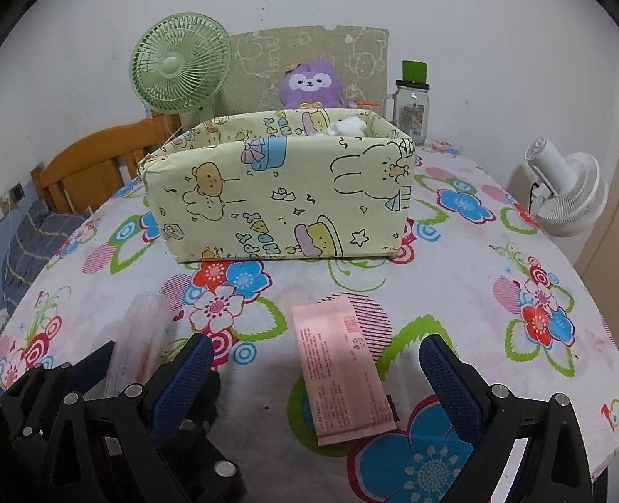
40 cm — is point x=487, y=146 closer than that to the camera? no
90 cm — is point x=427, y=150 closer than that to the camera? yes
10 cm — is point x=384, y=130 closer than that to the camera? no
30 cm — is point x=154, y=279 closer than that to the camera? yes
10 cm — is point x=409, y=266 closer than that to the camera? no
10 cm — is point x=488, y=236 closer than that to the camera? no
